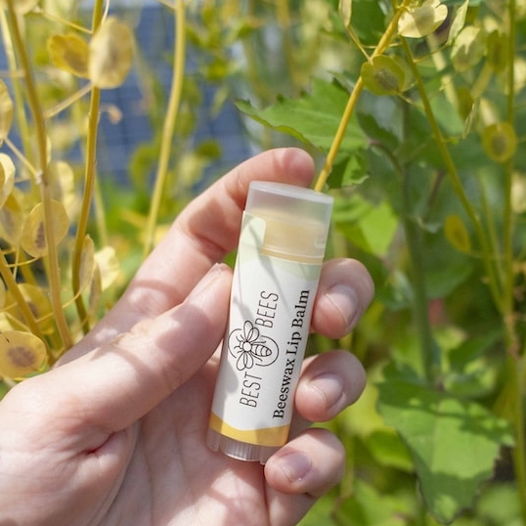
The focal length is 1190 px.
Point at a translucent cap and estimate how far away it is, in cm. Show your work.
Position in the image: (291, 219)
Edges: (250, 184), (324, 247)
Size in the image = √((324 − 250)² + (247 − 184)²) = 97 px
Physical size ≈ 2.4 cm
Distance = focal length × physical size ÷ size in the image = 1190 × 2.4 ÷ 97 = 29.4 cm
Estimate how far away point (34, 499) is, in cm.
29.4
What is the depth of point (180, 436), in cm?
35.3
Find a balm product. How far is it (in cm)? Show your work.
Position in the image: (268, 319)
Edges: (242, 458), (293, 186)
Size in the image = √((293 − 242)² + (458 − 186)²) = 277 px
Physical size ≈ 7.1 cm
Distance = focal length × physical size ÷ size in the image = 1190 × 7.1 ÷ 277 = 30.5 cm
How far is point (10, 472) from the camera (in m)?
0.29
